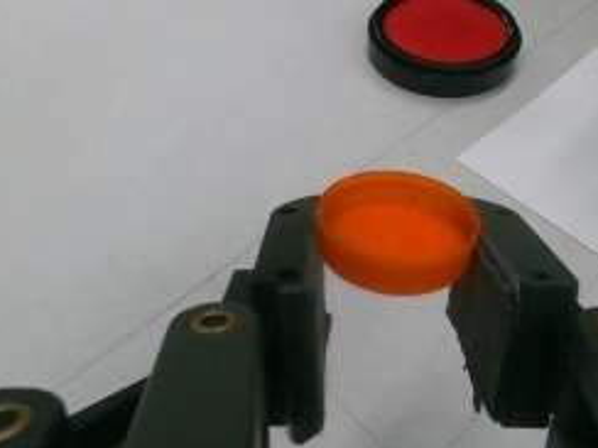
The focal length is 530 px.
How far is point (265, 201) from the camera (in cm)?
19.6
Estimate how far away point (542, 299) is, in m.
0.08
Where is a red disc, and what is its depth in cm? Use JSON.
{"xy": [449, 30], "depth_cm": 23.8}
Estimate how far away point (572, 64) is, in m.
0.25
